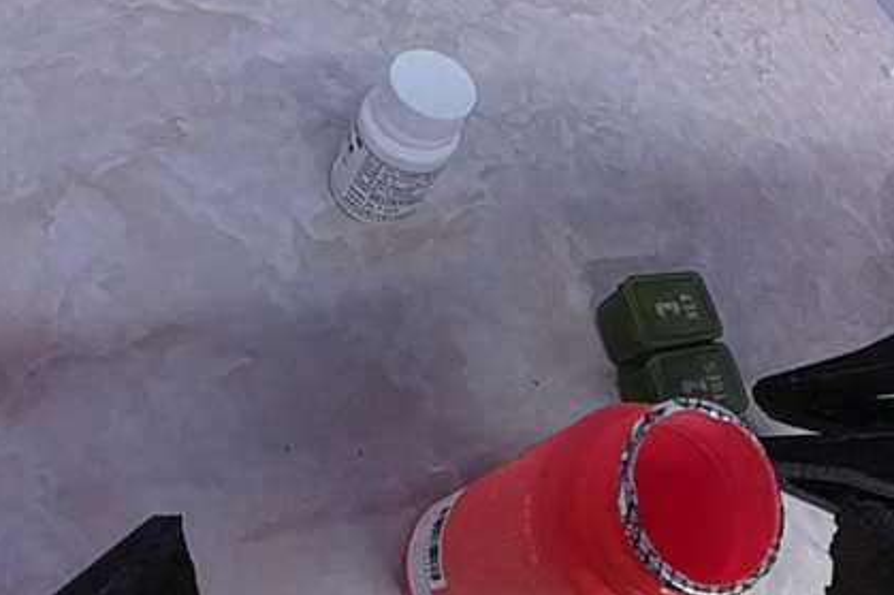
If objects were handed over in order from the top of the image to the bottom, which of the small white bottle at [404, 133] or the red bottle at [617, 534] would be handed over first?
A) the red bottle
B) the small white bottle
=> B
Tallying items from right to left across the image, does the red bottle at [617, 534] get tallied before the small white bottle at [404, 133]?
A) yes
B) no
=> A
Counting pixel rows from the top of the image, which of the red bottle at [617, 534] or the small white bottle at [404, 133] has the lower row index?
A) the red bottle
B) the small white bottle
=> B
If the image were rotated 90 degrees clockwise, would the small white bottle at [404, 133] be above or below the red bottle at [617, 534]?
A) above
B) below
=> A
